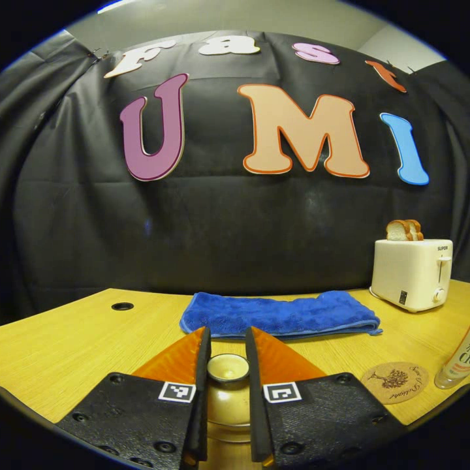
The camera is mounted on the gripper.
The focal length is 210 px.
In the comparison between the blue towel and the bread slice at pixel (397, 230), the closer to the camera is the blue towel.
